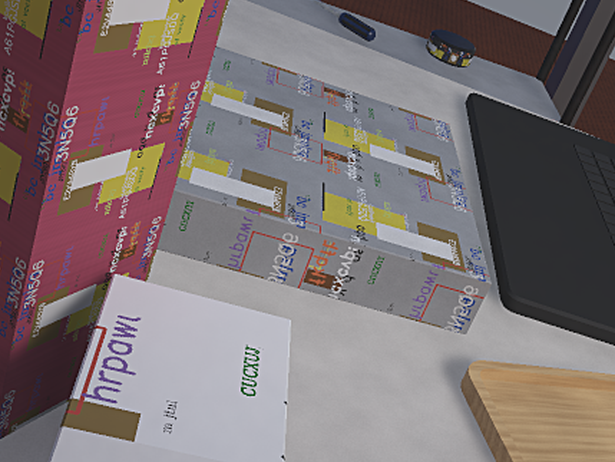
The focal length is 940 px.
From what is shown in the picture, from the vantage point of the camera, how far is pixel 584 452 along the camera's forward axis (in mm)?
469

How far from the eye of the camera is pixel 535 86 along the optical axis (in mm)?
1702

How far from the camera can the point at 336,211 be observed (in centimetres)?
52.7

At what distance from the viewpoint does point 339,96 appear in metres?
0.676

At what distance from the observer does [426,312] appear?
52.6 cm

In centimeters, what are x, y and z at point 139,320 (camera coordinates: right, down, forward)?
(-5.9, 3.2, 34.1)

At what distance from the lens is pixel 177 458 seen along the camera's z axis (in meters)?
0.290

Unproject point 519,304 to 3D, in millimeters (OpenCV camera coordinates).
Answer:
(131, 45, 568)

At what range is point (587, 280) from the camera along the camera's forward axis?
2.027 feet

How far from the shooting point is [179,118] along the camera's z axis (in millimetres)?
350
